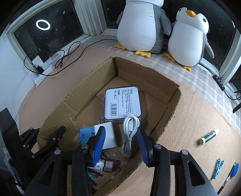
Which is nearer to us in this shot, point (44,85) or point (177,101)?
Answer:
Out of point (44,85) and point (177,101), closest to the camera is point (177,101).
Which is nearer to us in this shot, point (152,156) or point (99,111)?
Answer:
Out of point (152,156) and point (99,111), closest to the camera is point (152,156).
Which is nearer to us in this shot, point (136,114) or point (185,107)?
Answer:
Out of point (136,114) and point (185,107), closest to the camera is point (136,114).
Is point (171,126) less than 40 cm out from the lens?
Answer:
yep
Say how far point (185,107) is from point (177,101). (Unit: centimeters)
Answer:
Between point (185,107) and point (177,101), the distance is 9.0 cm.
